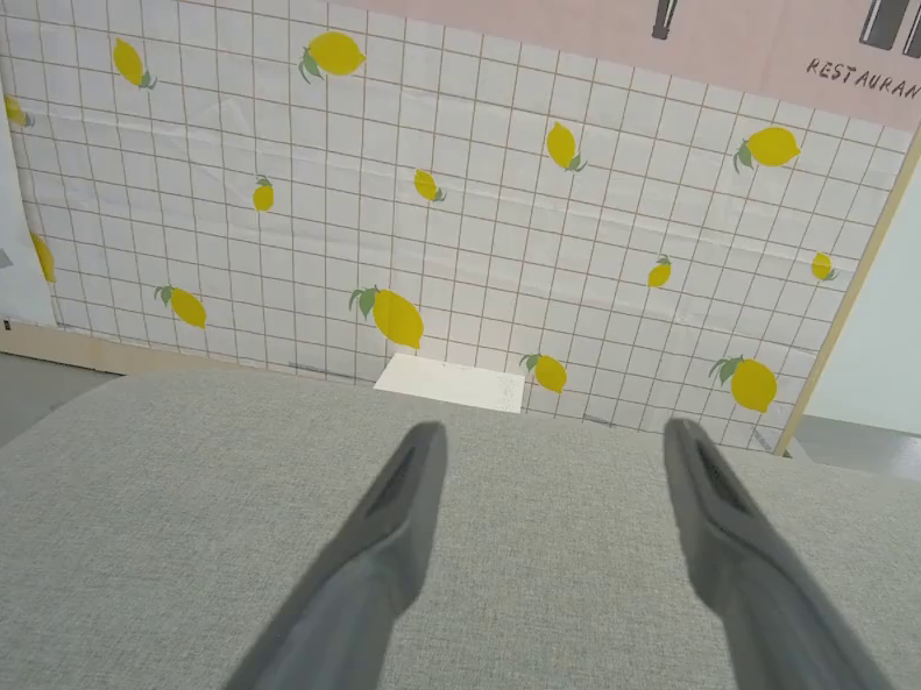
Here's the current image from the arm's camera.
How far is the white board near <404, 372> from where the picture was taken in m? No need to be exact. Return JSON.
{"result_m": 0.90}

